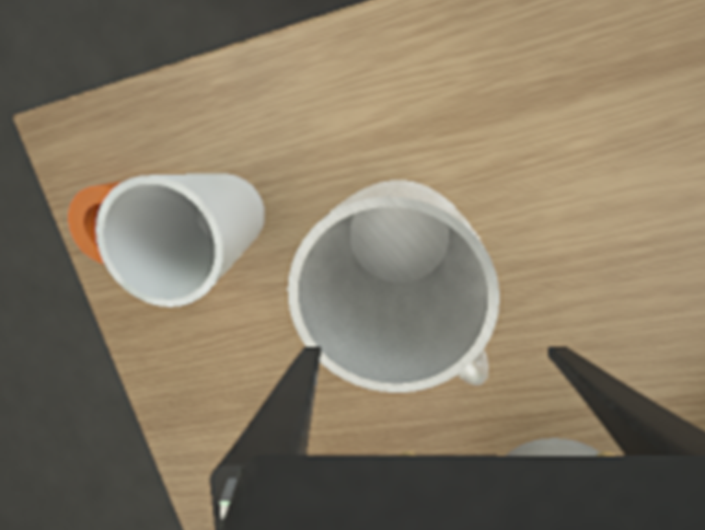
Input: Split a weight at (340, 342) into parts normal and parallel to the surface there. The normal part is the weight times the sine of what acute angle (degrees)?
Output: 1°
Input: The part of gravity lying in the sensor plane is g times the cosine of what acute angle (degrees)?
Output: 70°
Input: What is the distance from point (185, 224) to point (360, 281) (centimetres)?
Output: 12 centimetres
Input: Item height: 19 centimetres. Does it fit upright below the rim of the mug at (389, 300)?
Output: no
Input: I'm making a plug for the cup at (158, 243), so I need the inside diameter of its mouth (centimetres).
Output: 6 centimetres
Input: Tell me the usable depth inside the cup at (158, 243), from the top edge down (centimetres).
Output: 8 centimetres
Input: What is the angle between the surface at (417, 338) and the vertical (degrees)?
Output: 2°
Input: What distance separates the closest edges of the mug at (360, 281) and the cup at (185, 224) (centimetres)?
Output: 4 centimetres
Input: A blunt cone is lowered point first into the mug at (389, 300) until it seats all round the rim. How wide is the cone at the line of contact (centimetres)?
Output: 8 centimetres
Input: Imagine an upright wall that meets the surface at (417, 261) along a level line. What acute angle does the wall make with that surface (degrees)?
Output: 90°
